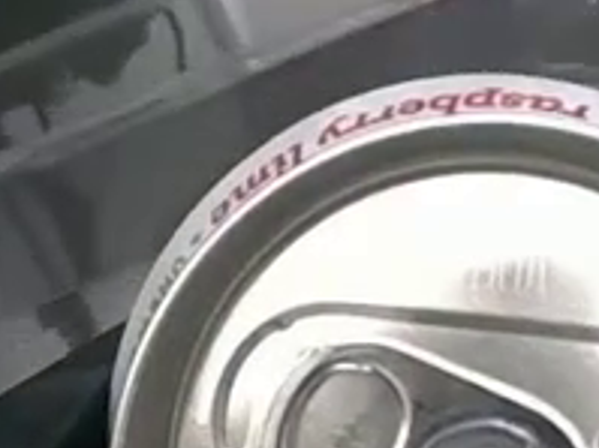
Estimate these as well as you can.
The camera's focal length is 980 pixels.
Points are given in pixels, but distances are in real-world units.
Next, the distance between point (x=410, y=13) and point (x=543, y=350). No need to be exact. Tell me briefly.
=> ~17cm
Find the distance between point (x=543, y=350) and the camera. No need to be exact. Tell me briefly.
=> 7cm or so.
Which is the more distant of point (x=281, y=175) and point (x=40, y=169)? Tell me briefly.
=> Probably point (x=40, y=169).
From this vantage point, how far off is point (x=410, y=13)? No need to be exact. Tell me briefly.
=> Depth: 24cm.
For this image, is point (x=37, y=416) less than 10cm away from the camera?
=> Yes.
